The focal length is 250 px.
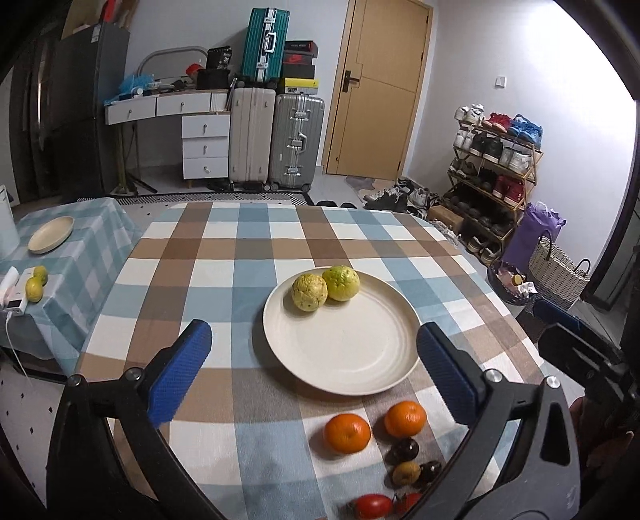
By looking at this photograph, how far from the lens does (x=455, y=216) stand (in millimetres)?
1843

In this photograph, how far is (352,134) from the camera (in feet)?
8.279

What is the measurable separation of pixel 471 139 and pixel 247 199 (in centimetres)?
187.9

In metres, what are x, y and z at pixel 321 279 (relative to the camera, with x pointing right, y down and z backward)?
(0.011, 0.041, -0.361)

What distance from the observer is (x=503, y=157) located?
4.298 ft

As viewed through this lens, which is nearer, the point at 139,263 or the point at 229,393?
the point at 229,393

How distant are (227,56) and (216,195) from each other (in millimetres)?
1151

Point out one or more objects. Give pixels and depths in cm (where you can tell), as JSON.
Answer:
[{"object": "checked tablecloth", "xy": [240, 256], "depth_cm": 45.8}, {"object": "cream plate", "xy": [352, 360], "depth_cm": 30.5}, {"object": "shoe rack", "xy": [492, 176], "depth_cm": 150.5}, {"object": "small plate", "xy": [51, 234]}]

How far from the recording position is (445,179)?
2.315m

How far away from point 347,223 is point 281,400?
47.7cm

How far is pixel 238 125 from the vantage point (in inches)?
63.92

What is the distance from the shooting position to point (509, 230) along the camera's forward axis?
141.0 cm

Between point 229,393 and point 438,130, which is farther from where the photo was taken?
point 438,130

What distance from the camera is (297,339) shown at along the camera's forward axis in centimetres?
32.5

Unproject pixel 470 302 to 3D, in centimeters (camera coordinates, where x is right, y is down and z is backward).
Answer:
(33.0, 10.9, -43.7)

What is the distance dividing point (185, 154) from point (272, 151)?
2.402 ft

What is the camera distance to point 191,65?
5.196ft

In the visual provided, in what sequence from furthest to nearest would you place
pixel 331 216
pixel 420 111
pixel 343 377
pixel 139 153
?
pixel 420 111 > pixel 139 153 > pixel 331 216 > pixel 343 377
